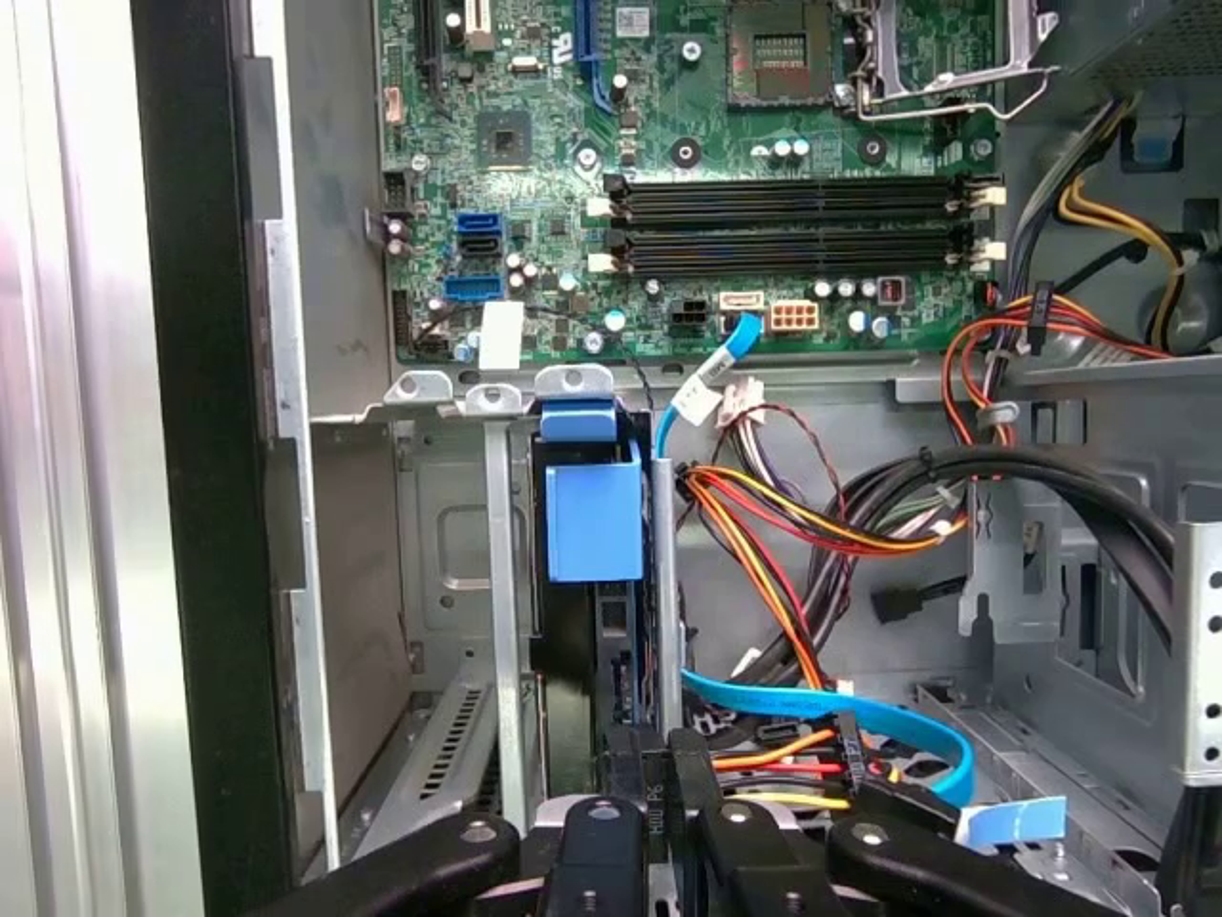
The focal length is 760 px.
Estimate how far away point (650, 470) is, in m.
0.18
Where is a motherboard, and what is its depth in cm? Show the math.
Pixel: (642, 170)
Edges: (384, 181), (993, 181)
Size in pixels = 993 − 384 = 609 px
Real size ≈ 23.7 cm
Depth = focal length × real size / size in pixels = 760 × 23.7 / 609 = 29.6 cm
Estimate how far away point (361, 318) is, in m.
0.27
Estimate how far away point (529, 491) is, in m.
0.17
